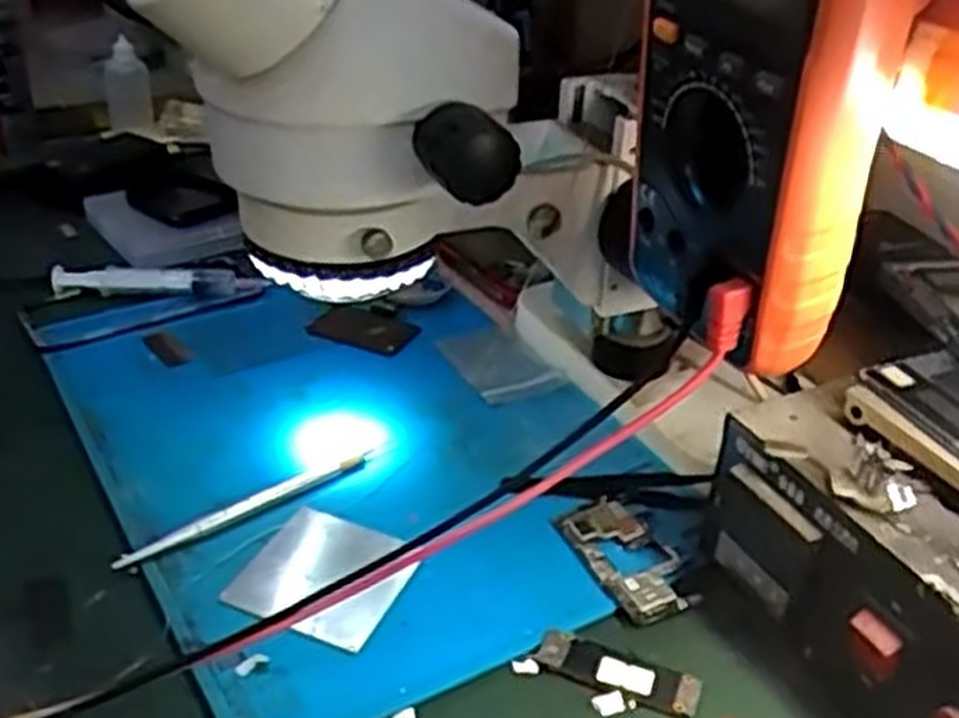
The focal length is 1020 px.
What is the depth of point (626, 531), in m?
0.461
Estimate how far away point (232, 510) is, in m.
0.478
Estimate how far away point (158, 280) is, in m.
0.635
